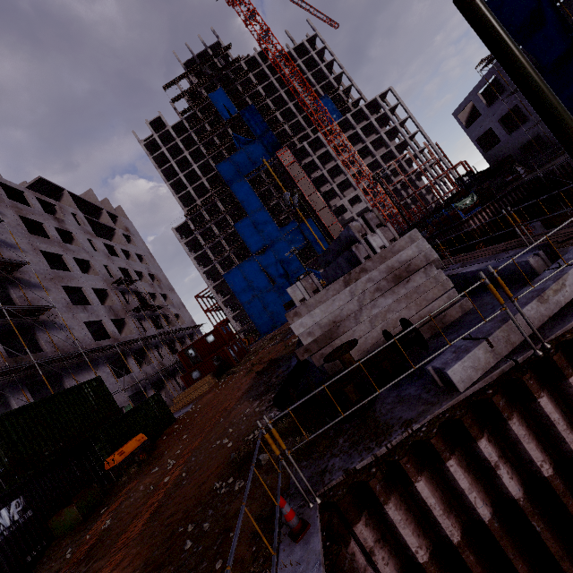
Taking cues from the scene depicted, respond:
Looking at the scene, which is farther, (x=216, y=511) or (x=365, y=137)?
(x=365, y=137)

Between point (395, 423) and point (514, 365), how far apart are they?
1974mm

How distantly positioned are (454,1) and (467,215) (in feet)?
98.0

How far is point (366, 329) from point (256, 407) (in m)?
5.73

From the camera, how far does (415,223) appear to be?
50.2 m

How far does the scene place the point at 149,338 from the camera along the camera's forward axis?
112 ft

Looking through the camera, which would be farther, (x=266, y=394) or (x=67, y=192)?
(x=67, y=192)

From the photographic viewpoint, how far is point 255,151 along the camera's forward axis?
68.2 meters

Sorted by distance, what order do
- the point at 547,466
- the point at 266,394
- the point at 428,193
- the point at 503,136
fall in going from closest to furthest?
1. the point at 547,466
2. the point at 266,394
3. the point at 503,136
4. the point at 428,193

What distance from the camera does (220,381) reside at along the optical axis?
2773 cm

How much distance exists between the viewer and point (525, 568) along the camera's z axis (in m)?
3.72

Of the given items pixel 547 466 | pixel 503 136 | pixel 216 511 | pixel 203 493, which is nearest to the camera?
pixel 547 466

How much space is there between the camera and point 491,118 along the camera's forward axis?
111 feet

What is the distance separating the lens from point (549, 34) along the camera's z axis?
23234mm

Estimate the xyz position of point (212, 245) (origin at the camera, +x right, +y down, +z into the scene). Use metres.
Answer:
(-16.94, -9.34, 65.69)

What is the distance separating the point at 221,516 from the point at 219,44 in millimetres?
101805

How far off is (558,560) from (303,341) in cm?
507

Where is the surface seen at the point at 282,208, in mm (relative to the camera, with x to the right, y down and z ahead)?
(-974, -18936, 69250)

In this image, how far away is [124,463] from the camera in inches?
508

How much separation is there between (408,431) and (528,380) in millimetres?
1750

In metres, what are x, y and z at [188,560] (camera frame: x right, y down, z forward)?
(-1.59, 4.45, 4.64)

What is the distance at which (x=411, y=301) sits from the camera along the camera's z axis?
720 cm

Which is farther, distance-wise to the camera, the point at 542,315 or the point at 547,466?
the point at 542,315
